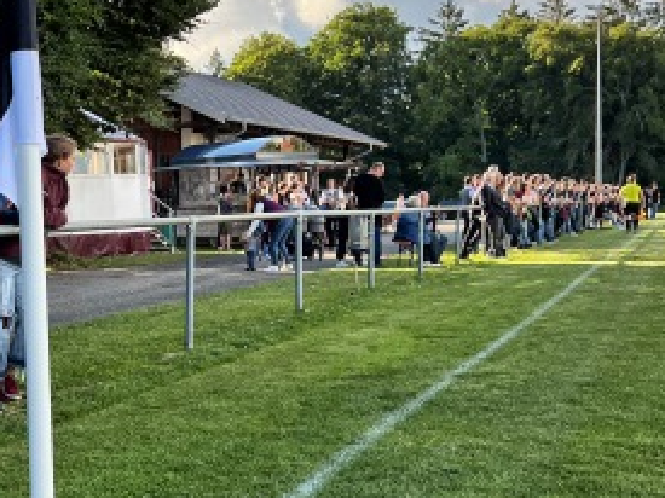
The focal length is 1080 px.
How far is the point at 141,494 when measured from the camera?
4754 mm

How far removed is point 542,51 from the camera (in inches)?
3295

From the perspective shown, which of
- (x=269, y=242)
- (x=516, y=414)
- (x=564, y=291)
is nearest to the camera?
(x=516, y=414)

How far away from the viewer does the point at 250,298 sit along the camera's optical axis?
1408 centimetres

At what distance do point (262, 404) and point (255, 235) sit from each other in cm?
1315

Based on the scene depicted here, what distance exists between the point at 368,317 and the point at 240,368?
356cm

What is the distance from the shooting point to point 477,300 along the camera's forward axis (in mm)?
13438

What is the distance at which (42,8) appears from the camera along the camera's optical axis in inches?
778

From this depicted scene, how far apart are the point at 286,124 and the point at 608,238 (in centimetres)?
1865

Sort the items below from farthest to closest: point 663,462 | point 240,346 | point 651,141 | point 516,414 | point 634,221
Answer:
point 651,141
point 634,221
point 240,346
point 516,414
point 663,462

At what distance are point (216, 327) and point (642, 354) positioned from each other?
4113 mm

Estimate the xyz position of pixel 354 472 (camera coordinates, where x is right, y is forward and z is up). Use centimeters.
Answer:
(10, 520, -108)

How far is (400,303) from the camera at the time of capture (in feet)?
43.7

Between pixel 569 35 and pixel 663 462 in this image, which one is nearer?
pixel 663 462

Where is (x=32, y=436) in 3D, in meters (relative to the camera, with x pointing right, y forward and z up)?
(-0.80, 2.79, -0.50)

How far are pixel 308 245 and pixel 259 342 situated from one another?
1572 centimetres

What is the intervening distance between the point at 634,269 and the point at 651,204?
166ft

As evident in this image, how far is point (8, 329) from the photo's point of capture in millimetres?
7059

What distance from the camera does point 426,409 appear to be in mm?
6710

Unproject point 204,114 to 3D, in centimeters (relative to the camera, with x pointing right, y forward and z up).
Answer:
(-470, 3950, 487)

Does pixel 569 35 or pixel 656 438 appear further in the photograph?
pixel 569 35

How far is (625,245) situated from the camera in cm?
2715

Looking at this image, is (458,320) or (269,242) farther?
(269,242)
